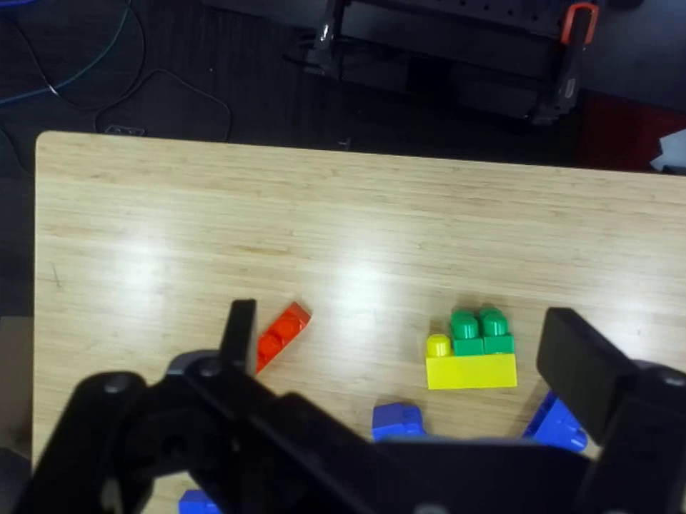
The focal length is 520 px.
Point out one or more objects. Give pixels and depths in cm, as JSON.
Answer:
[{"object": "yellow block", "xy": [470, 373], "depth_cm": 58.8}]

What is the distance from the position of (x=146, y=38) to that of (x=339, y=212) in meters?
1.17

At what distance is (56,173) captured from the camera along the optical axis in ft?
2.25

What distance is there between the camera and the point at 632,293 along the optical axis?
0.63m

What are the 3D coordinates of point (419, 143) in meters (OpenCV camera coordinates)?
(0.208, -0.311, 1.450)

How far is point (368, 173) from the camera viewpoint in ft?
2.09

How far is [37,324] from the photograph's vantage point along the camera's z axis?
2.376 feet

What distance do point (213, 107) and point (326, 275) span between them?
3.354 feet

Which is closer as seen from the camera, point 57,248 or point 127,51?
point 57,248

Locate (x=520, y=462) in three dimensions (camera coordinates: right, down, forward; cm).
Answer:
(3.1, 3.6, 9.4)

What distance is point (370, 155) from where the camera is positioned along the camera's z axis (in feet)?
2.08

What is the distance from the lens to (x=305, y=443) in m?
0.09

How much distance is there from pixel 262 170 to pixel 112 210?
21.5cm

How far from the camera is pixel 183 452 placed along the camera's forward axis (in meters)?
0.11

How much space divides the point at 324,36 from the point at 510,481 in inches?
22.59

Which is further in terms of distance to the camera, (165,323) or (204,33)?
(204,33)

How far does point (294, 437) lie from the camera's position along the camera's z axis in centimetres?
8.6

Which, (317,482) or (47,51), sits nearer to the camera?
(317,482)
